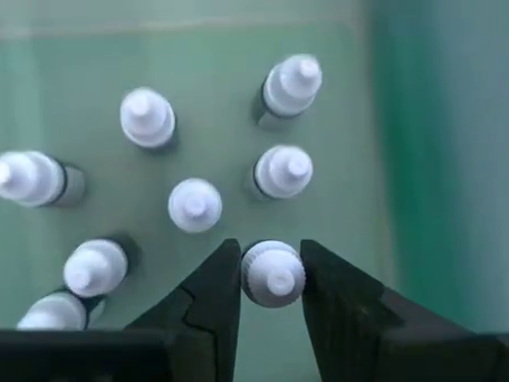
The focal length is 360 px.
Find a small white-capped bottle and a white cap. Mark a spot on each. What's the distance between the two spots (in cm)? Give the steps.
Small white-capped bottle: at (31, 180), depth ≈ 10.6 cm
White cap: at (195, 199), depth ≈ 10.9 cm
Difference across the image ≈ 4.9 cm
Depth difference = 10.9 - 10.6 = 0.3 cm
Straight-line distance = √(difference across the image² + depth difference²) = √(4.9² + 0.3²) = 4.9 cm
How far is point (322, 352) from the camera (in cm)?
8.5
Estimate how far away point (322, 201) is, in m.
0.153
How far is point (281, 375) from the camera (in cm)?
15.0
